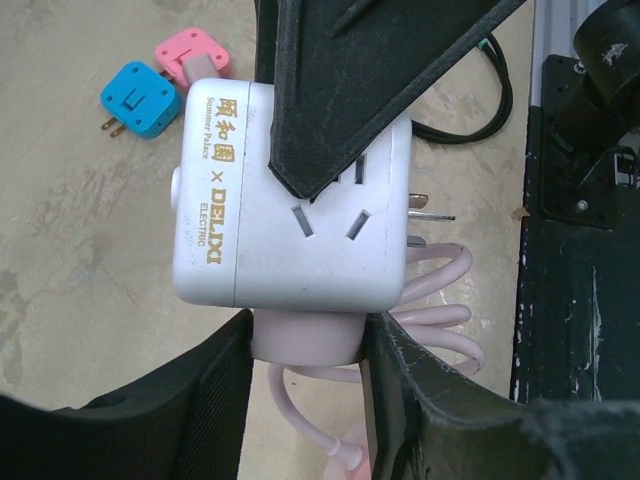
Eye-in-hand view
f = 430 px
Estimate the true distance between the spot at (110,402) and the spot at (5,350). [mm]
331 mm
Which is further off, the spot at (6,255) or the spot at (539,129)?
The spot at (539,129)
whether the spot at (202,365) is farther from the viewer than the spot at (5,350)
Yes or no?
No
